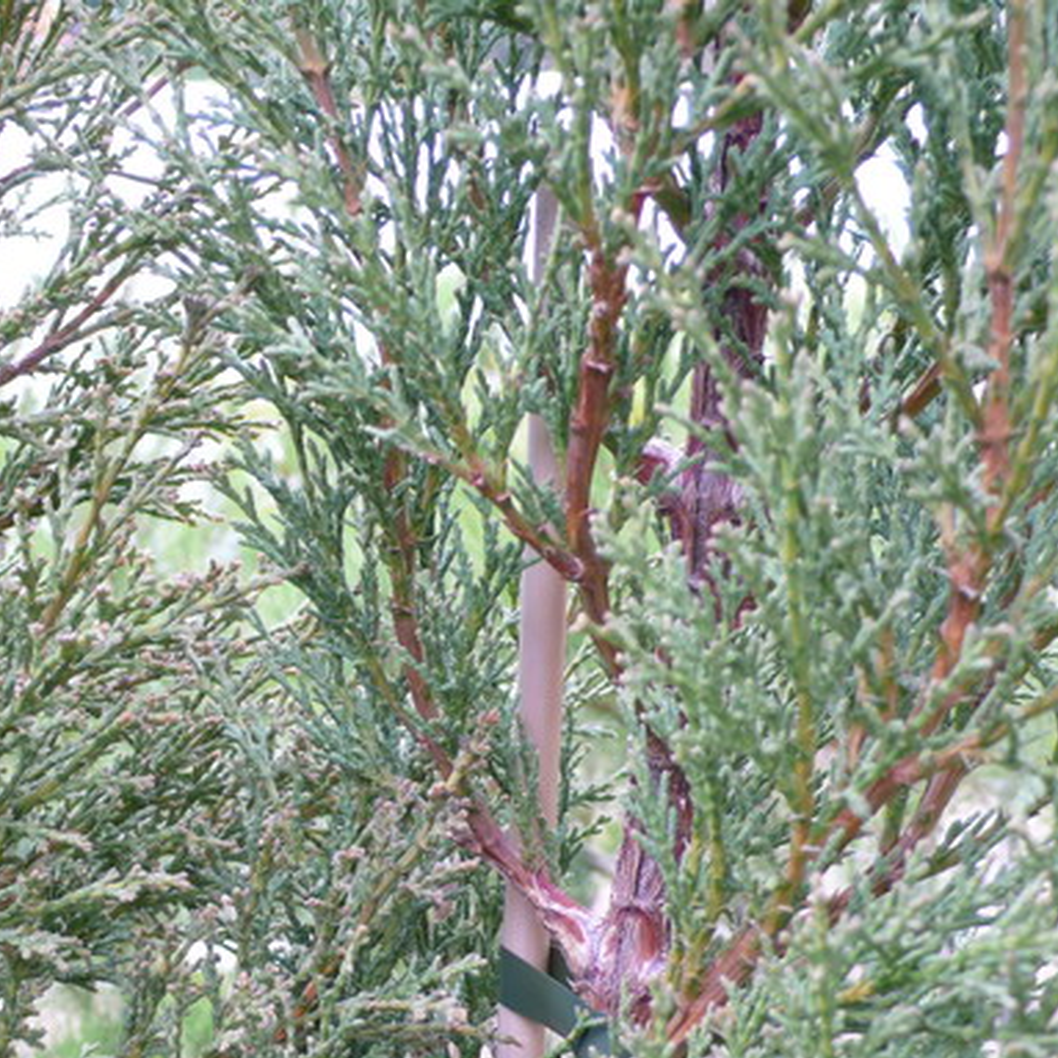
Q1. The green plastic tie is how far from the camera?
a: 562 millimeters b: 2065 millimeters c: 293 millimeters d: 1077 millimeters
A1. a

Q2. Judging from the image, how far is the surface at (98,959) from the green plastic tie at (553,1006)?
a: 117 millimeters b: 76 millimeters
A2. a

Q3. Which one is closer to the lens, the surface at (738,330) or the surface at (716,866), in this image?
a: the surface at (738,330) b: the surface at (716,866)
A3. b

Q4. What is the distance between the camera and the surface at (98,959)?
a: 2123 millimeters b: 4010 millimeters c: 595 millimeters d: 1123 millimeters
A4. c

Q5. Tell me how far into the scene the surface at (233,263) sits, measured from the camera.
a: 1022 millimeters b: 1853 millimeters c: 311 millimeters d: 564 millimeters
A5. d

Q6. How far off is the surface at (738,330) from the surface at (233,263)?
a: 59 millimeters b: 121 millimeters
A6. b

